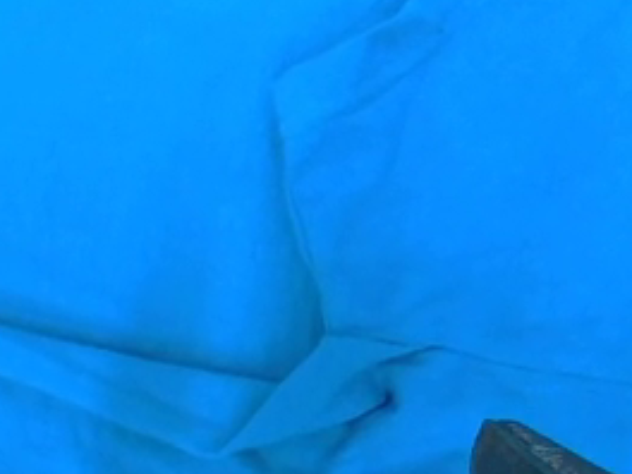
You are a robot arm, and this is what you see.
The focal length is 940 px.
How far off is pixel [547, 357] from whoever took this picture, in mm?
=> 272 millimeters
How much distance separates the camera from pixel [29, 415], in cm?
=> 27.8 centimeters
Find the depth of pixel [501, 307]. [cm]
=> 27.6 centimeters
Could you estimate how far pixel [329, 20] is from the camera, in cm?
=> 30.0 centimeters
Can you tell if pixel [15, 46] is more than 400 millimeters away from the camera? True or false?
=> False
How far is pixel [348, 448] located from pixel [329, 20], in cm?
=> 13.2 centimeters
